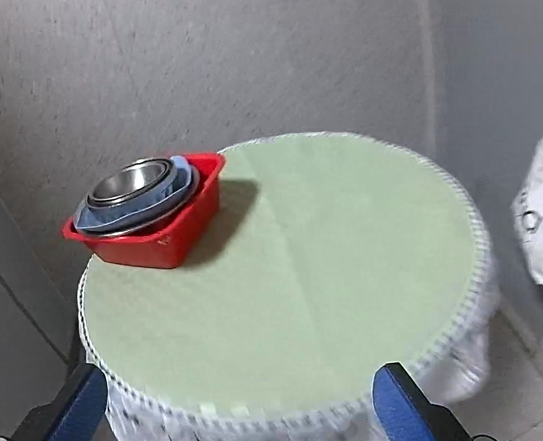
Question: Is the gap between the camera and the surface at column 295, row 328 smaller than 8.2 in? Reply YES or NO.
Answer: NO.

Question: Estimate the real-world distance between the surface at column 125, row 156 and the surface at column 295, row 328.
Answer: Approximately 45.8 in.

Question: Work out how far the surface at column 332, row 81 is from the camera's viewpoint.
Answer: I'd estimate 53.3 in.

